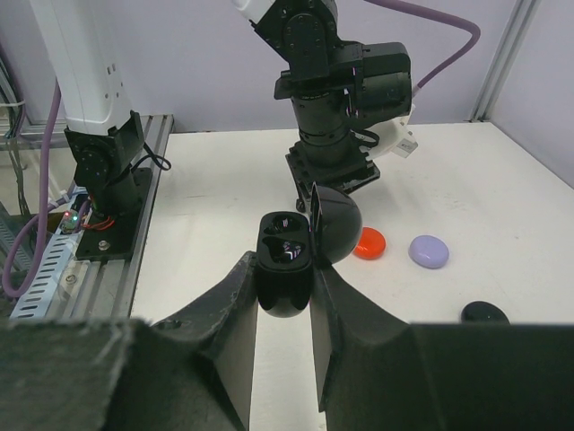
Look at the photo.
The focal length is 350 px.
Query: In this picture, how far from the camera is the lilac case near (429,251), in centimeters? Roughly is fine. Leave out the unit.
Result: 45
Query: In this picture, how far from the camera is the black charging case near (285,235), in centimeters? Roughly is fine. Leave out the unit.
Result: 14
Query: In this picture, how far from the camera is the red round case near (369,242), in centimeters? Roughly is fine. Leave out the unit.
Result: 46
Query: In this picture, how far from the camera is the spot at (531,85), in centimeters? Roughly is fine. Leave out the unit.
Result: 69
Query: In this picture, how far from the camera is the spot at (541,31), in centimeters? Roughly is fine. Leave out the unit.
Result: 66
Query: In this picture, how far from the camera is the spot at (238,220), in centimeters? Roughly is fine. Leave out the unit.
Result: 51
